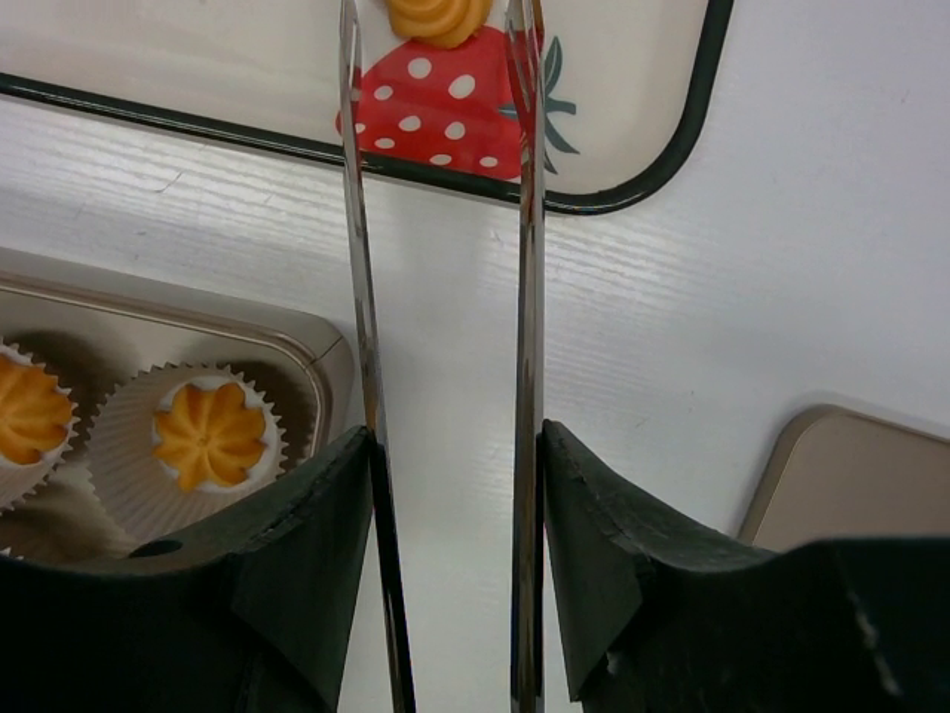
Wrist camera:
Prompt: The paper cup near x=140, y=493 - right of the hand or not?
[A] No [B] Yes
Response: A

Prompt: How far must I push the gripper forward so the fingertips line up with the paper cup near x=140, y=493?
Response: 21 mm

